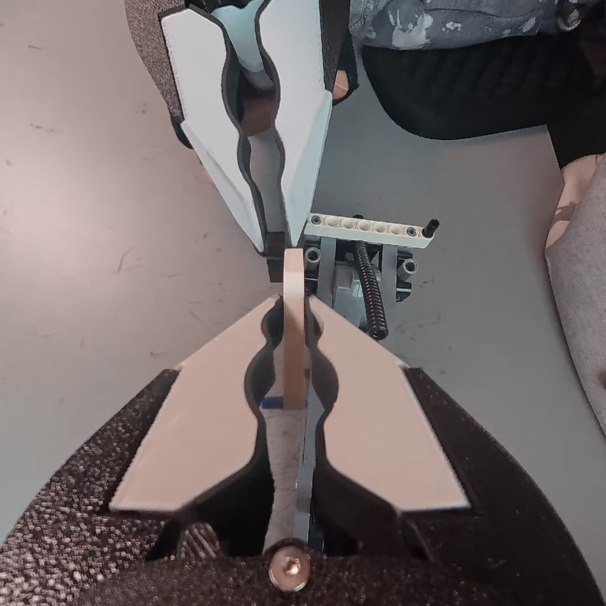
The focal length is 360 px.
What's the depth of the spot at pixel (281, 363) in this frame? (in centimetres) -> roughly 20.6 centimetres
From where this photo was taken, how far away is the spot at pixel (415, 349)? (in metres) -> roughly 0.227 metres
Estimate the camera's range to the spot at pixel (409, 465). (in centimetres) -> roughly 6.8 centimetres
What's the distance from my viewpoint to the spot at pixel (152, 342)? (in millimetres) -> roughly 212 millimetres
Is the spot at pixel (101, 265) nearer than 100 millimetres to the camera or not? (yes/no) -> no
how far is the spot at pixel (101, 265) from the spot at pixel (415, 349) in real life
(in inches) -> roughly 8.0 inches
